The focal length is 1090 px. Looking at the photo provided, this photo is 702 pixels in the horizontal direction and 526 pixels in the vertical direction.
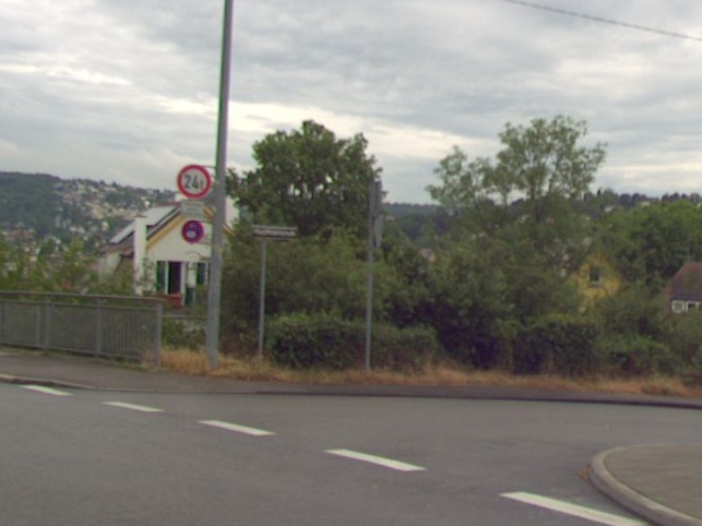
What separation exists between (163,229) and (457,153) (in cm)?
1960

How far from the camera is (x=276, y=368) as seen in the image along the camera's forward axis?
20.3 metres

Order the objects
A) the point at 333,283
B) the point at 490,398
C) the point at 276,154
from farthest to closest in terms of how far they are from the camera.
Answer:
1. the point at 276,154
2. the point at 333,283
3. the point at 490,398

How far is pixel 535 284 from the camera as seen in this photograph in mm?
23647

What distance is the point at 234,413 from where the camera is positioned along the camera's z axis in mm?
14822

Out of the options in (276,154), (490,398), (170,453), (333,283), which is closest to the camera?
(170,453)

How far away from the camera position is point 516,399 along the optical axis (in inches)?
775

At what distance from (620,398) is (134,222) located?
42.3 metres

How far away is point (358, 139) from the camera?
156ft

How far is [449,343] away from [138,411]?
1000 cm

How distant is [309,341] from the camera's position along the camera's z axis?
20519mm

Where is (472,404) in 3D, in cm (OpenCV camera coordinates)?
(211, 233, 1842)

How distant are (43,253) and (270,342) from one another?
30200mm

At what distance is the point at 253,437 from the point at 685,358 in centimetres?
1563

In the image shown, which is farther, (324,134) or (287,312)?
(324,134)

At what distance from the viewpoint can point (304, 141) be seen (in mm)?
45224

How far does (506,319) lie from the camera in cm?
2273

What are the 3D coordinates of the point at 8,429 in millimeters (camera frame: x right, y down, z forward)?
(-3740, 1806, 12802)

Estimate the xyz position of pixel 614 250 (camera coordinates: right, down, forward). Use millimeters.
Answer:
(12623, -606, 50883)

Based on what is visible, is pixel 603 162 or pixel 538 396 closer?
pixel 538 396

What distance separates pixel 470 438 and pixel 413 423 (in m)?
2.06

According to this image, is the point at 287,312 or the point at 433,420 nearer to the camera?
the point at 433,420

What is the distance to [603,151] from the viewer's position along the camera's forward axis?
153 ft
